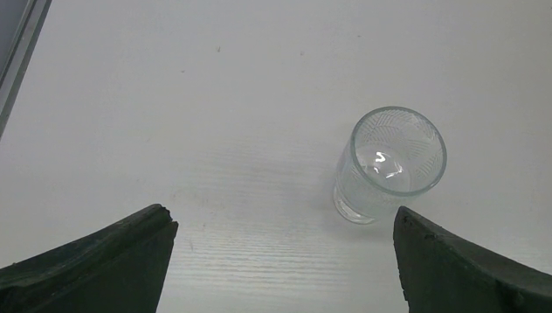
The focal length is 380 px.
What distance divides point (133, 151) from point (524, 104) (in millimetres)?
417

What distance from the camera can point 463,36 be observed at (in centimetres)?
43.9

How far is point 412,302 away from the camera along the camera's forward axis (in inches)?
4.69

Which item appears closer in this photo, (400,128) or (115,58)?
(400,128)

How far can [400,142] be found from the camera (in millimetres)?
295

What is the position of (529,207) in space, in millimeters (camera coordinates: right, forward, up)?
(251, 360, -51)

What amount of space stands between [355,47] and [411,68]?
0.067 m

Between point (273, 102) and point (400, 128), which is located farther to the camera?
point (273, 102)

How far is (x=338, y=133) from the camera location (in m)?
0.387

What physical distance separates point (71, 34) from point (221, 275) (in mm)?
312

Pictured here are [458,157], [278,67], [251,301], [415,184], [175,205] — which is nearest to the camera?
[415,184]

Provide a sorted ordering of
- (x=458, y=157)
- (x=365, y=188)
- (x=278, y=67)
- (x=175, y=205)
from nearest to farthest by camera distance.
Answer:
1. (x=365, y=188)
2. (x=175, y=205)
3. (x=458, y=157)
4. (x=278, y=67)

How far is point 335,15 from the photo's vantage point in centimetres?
44.6

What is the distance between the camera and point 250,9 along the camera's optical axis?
447mm

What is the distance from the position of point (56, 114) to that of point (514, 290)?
1.387 ft

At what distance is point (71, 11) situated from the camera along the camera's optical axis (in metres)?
0.440

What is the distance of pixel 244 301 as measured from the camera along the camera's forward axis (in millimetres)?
323

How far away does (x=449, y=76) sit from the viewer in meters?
0.417

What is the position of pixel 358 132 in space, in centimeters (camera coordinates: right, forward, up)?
(5.8, 26.6, 1.7)

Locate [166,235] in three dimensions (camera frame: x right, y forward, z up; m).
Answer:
(-0.041, 0.142, -0.029)

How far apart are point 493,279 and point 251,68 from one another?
14.49 inches

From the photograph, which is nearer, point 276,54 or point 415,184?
point 415,184

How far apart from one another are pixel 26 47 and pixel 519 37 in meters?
0.566
